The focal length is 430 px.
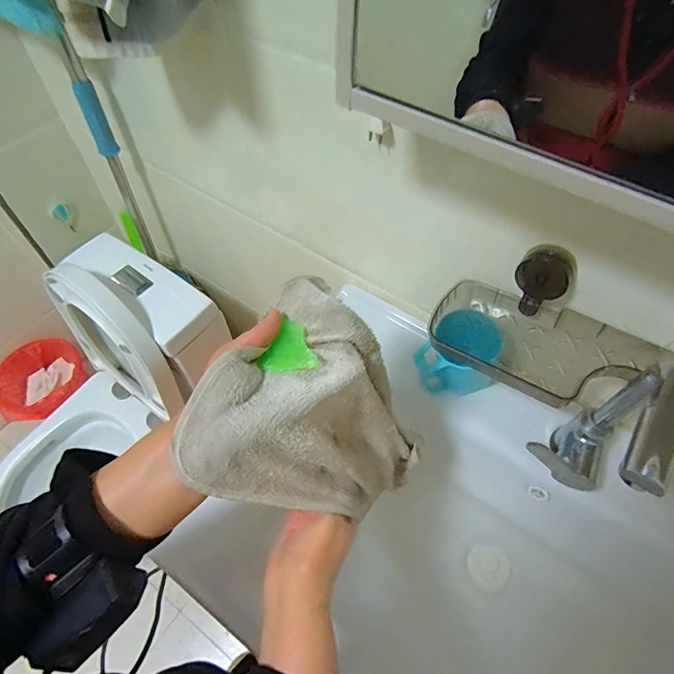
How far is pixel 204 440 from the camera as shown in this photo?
11.69 inches

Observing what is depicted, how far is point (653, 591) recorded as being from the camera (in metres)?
0.53

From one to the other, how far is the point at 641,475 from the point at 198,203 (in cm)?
97.4

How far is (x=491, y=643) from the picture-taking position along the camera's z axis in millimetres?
582

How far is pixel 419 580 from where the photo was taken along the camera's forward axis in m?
0.64

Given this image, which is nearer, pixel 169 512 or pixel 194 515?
pixel 169 512

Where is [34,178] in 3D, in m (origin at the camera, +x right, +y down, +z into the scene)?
(-0.745, -0.390, 1.060)

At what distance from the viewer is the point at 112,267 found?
0.91m

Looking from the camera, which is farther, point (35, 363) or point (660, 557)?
point (35, 363)

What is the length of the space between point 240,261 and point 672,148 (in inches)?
37.36

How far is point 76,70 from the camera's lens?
69.9cm

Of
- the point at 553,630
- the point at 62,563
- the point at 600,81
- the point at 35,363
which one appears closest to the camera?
the point at 62,563

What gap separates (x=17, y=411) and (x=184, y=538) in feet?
3.82

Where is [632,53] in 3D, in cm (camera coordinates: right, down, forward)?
(40.4, -38.7, 58.7)

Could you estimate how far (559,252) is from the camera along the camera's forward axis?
1.512ft

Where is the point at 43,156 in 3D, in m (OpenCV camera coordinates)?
(-0.703, -0.431, 1.029)

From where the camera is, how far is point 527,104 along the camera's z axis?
24.73 inches

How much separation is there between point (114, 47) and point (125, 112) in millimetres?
348

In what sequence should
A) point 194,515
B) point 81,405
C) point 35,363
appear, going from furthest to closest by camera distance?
point 35,363, point 81,405, point 194,515

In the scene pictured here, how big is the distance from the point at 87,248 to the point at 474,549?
95.2 centimetres

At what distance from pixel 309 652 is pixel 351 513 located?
0.341ft

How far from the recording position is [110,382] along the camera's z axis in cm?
114.7

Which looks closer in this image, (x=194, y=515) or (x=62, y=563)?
(x=62, y=563)
